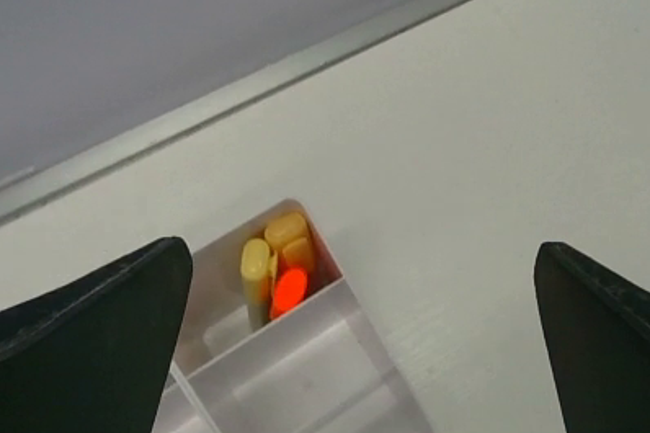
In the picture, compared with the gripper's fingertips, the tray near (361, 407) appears lower.
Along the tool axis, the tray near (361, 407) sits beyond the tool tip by 3 in.
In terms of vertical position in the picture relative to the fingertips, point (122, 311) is further down.
